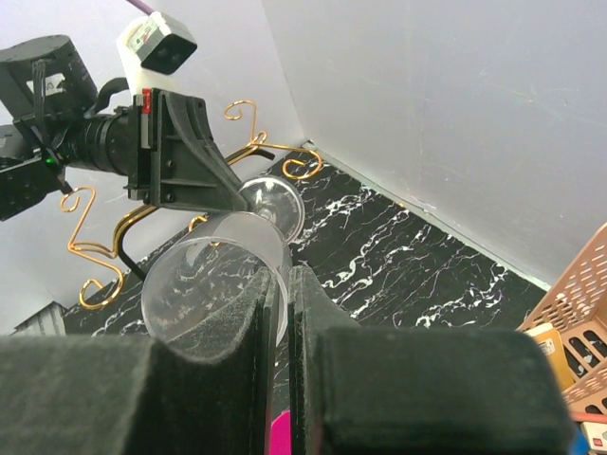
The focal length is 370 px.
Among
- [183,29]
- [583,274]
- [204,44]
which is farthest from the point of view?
[204,44]

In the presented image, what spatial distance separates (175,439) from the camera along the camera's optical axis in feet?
0.135

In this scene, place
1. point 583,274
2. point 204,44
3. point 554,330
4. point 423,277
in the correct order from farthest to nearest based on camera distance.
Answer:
point 204,44 > point 423,277 > point 554,330 > point 583,274

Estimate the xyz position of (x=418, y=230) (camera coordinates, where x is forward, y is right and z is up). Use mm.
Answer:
(729, 224, 0)

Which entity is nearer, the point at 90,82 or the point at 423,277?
the point at 90,82

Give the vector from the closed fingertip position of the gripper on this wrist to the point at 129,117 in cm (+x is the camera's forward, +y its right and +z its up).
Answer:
(16.4, -14.0, 11.3)

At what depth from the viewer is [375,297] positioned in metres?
0.659

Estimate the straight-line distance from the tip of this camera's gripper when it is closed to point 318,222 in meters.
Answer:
0.662

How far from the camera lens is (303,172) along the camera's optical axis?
36.53 inches

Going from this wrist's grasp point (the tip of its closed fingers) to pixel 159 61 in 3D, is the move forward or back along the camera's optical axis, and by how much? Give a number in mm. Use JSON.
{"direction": "forward", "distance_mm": 170}

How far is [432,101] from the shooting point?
59.5 cm

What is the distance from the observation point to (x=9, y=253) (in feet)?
2.437

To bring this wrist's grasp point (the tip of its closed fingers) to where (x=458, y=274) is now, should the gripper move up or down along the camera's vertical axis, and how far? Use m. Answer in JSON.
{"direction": "down", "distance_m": 0.059}

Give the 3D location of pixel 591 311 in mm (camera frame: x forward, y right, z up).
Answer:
(509, 397, -111)

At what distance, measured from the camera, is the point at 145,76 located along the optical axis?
317 mm

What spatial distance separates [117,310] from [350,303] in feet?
1.647

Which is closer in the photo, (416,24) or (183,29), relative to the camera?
(183,29)

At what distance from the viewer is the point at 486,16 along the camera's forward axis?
0.451m

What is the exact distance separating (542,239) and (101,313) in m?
0.853

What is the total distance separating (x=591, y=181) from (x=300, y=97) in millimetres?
644

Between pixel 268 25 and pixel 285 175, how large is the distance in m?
0.340

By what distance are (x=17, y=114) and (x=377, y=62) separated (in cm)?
53.0

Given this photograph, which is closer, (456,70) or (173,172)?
(173,172)

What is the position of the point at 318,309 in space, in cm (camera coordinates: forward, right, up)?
(9.5, 0.4, -2.0)

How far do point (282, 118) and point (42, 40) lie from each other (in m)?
0.678

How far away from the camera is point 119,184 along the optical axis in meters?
0.802

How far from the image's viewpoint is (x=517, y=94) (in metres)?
0.475
